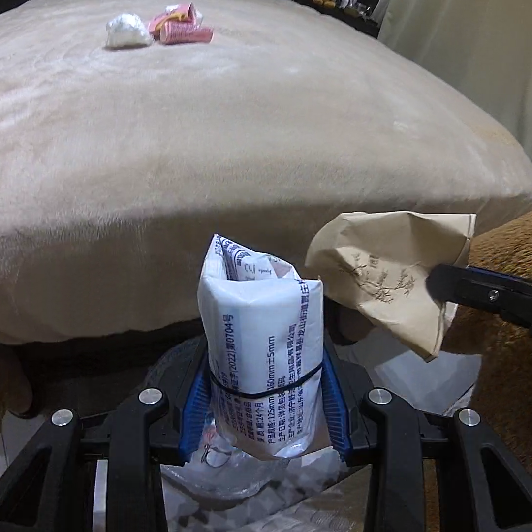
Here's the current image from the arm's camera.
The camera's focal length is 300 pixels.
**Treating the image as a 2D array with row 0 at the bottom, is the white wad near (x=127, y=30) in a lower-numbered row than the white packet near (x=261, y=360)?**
no

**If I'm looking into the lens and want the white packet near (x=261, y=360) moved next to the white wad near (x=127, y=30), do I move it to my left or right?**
right

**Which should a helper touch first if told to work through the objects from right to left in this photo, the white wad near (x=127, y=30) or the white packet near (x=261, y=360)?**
the white packet

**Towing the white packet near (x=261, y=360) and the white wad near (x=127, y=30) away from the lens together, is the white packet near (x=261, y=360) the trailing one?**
yes

